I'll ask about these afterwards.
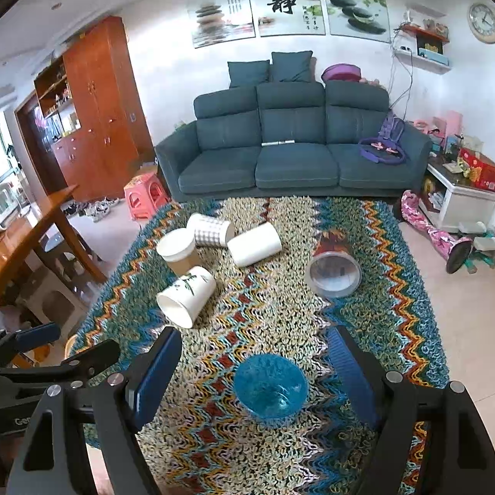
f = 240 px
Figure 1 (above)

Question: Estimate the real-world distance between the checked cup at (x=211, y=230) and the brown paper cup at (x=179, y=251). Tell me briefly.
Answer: Best guess: 10.0 cm.

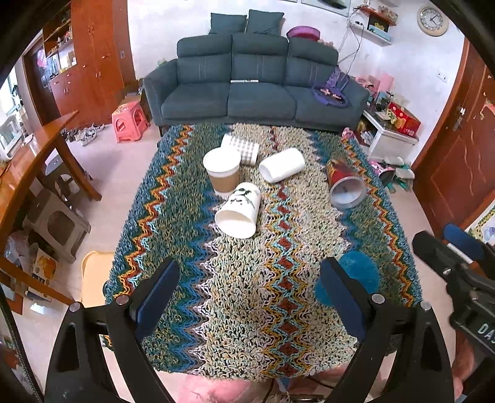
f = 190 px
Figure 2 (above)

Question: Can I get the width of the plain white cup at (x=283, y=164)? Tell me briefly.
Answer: 6.0 cm

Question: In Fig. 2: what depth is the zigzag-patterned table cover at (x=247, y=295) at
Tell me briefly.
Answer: The camera is 28.5 cm from the zigzag-patterned table cover at (x=247, y=295).

